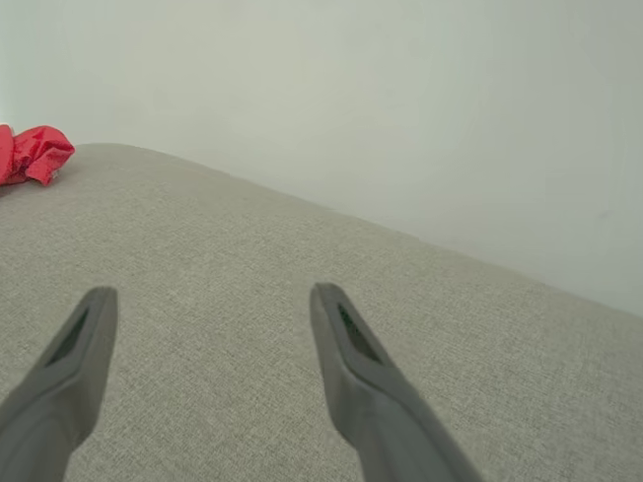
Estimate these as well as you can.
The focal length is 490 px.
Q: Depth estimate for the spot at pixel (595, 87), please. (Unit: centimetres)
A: 45.3 cm.
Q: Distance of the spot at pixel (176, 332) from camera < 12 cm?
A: No.
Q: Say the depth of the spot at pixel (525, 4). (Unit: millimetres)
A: 452 mm.
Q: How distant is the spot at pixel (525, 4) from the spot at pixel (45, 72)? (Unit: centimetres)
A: 79.6 cm.
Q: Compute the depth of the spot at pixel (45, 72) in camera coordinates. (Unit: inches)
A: 32.9 in.
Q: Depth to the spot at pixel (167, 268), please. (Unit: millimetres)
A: 311 mm.
